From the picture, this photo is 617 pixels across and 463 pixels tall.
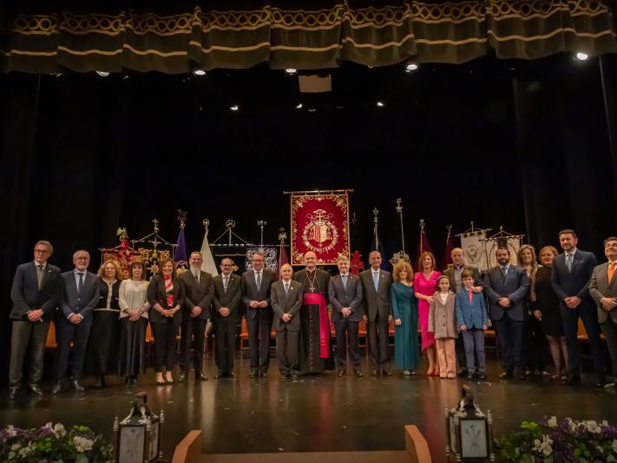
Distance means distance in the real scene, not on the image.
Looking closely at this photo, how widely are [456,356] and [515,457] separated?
3.71 meters

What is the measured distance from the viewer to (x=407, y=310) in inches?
212

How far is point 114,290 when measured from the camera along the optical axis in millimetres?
5204

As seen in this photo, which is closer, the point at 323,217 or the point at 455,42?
the point at 455,42

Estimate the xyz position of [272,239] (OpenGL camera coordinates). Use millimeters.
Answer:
(-796, -177, -10147)

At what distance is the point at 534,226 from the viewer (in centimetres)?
674

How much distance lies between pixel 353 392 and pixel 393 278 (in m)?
1.82

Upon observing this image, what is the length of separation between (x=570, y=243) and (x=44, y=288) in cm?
544

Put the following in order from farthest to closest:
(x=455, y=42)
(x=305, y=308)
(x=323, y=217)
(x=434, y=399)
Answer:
(x=323, y=217) → (x=305, y=308) → (x=455, y=42) → (x=434, y=399)

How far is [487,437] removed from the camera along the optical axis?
6.18 feet

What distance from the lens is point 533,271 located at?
5.08 meters

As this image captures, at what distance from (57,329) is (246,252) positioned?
5404mm

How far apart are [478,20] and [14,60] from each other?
4.80 m

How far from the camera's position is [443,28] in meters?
4.64

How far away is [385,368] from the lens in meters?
5.38

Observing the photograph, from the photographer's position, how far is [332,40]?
4691 mm

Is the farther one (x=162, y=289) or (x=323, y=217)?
(x=323, y=217)

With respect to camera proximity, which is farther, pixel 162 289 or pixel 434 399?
pixel 162 289

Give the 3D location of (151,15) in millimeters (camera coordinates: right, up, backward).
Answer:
(-1654, 2277, -4792)

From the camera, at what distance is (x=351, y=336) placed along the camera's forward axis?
5488mm

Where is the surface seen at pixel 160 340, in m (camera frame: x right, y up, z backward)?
(-1.65, -1.21, -5.06)

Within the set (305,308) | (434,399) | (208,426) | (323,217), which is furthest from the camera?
(323,217)

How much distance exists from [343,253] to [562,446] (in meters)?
7.81
